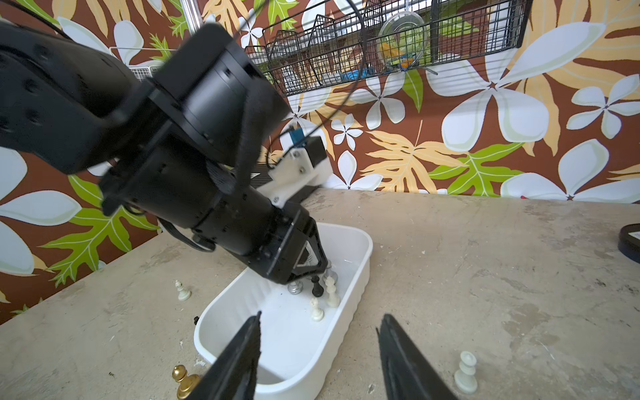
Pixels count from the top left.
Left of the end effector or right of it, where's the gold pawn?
Left

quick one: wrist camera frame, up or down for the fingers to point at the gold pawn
Down

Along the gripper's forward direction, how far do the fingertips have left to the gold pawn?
3.1in

